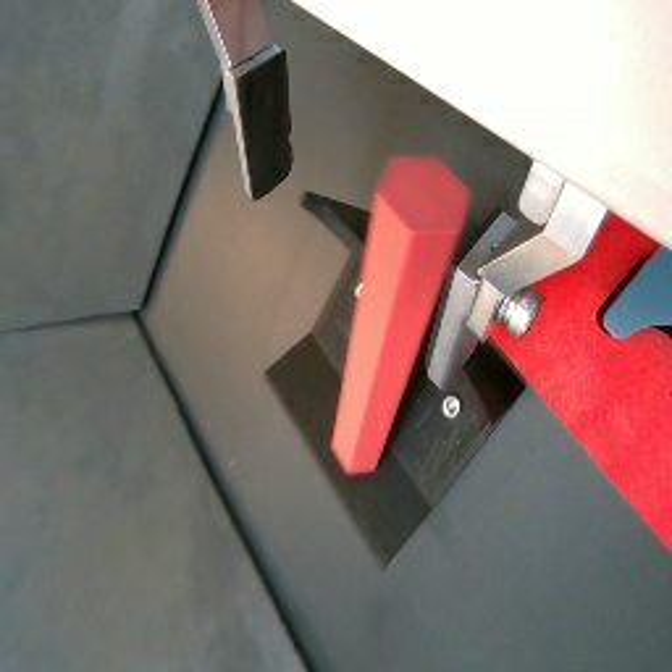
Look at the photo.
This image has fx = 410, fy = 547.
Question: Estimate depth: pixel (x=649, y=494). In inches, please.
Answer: ~6.0 in.

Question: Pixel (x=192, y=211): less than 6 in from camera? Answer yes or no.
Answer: No.

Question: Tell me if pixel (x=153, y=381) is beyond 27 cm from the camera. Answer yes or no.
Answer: Yes.

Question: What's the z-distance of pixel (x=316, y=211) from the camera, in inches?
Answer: ~8.2 in.

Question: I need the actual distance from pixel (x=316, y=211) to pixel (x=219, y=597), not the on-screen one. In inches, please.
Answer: ~9.8 in.

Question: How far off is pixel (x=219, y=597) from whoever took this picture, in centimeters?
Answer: ~32.5 cm.

